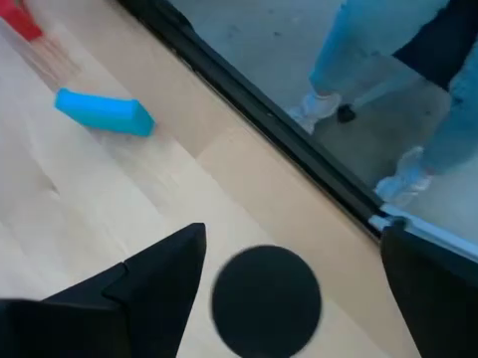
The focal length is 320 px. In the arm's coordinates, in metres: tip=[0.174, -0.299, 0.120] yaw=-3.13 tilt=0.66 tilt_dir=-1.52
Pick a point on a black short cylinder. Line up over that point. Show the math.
Black short cylinder: pixel (266, 300)
Spot straight below the gripper: (288, 247)
Gap right in the image: about -0.009 m
Gap up in the image: about -0.022 m
Image right, in the arm's axes = (cos(yaw), sin(yaw)) = (cos(-3.13), sin(-3.13)) = (-1.000, -0.012)
Image up, in the arm's axes = (-sin(yaw), cos(yaw)) = (0.012, -1.000)
Move = gap right * image right + gap up * image up = -0.009 * (-1.000, -0.012) + (-0.022) * (0.012, -1.000) = (0.009, 0.022) m
Goal = tip + move = (0.174, -0.299) + (0.009, 0.022) = (0.183, -0.277) m
Distance to move = sqrt(0.009^2 + 0.022^2) = 0.024 m
Lined up already (within 0.02 m)? 0.024 >= 0.02, so no
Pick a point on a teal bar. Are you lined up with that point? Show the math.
Teal bar: pixel (104, 109)
Spot straight below the gripper: (288, 247)
Gap right in the image: about -0.125 m
Gap up in the image: about 0.102 m
Image right, in the arm's axes = (cos(yaw), sin(yaw)) = (cos(-3.13), sin(-3.13)) = (-1.000, -0.012)
Image up, in the arm's axes = (-sin(yaw), cos(yaw)) = (0.012, -1.000)
Move = gap right * image right + gap up * image up = -0.125 * (-1.000, -0.012) + 0.102 * (0.012, -1.000) = (0.126, -0.100) m
Goal = tip + move = (0.174, -0.299) + (0.126, -0.100) = (0.300, -0.399) m
Distance to move = sqrt(0.126^2 + (-0.100)^2) = 0.161 m
Lined up (within 0.02 m)? 0.161 >= 0.02, so no
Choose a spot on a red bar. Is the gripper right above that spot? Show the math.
Red bar: pixel (14, 18)
Spot straight below the gripper: (288, 247)
Gap right in the image: about -0.222 m
Gap up in the image: about 0.198 m
Image right, in the arm's axes = (cos(yaw), sin(yaw)) = (cos(-3.13), sin(-3.13)) = (-1.000, -0.012)
Image up, in the arm's axes = (-sin(yaw), cos(yaw)) = (0.012, -1.000)
Move = gap right * image right + gap up * image up = -0.222 * (-1.000, -0.012) + 0.198 * (0.012, -1.000) = (0.224, -0.195) m
Goal = tip + move = (0.174, -0.299) + (0.224, -0.195) = (0.398, -0.494) m
Distance to move = sqrt(0.224^2 + (-0.195)^2) = 0.297 m
Lined up (within 0.02 m)? 0.297 >= 0.02, so no
